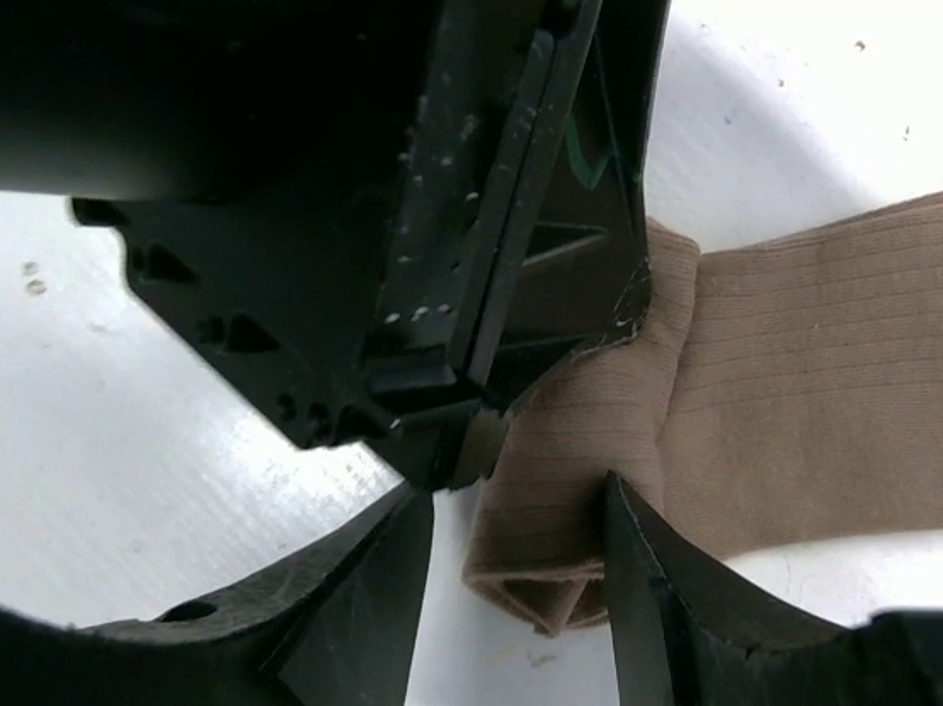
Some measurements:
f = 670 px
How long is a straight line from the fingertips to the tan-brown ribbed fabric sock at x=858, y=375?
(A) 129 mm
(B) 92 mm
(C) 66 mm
(B)

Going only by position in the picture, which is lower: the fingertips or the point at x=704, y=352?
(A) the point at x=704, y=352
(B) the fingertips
(B)

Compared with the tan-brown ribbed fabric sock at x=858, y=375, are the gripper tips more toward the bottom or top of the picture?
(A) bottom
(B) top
(A)

